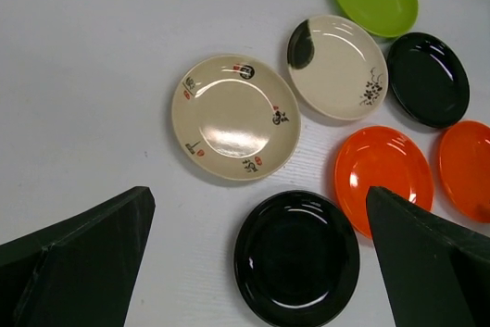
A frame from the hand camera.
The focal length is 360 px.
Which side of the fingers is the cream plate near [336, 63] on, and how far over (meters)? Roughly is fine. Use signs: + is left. -0.09
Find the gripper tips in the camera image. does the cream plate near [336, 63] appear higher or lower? higher
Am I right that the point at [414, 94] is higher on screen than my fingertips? yes
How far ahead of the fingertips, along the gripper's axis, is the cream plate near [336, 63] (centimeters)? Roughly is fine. 32
